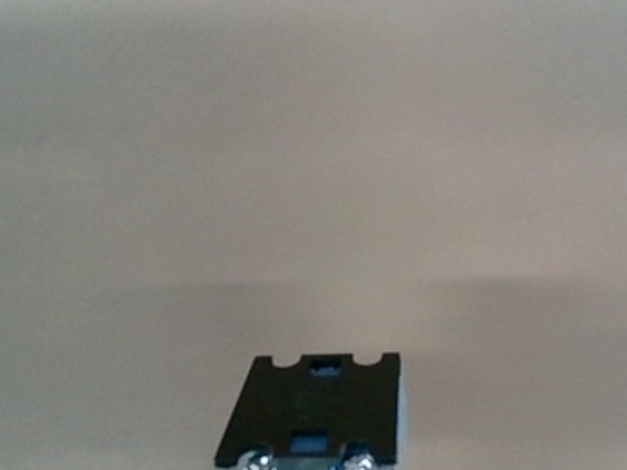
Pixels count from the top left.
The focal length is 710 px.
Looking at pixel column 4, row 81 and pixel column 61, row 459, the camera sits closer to pixel column 4, row 81.
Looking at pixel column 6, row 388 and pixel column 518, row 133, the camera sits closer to pixel column 518, row 133.
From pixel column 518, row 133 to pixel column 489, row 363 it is 7.0 cm.
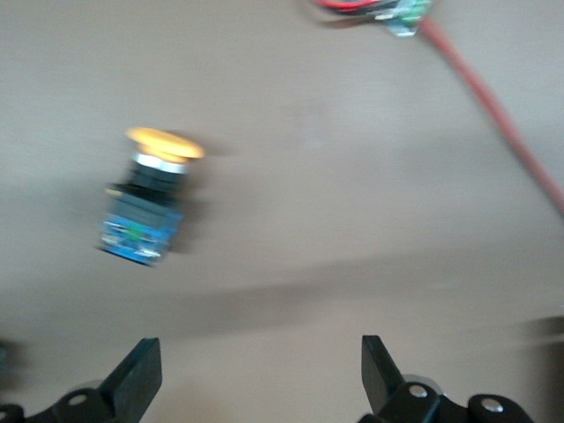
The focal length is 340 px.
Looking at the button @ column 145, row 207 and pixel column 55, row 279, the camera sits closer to the button @ column 145, row 207.
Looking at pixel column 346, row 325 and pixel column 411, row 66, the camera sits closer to pixel column 411, row 66.
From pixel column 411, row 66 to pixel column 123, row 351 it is 28.0 cm.
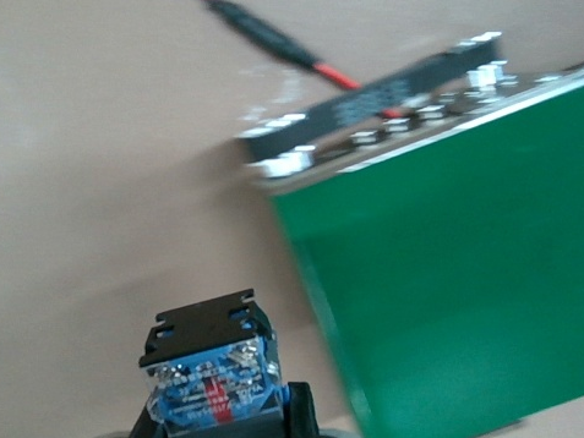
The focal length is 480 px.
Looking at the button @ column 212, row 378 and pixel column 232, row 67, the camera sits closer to the button @ column 212, row 378.
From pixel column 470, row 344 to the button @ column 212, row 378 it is 14.3 cm.
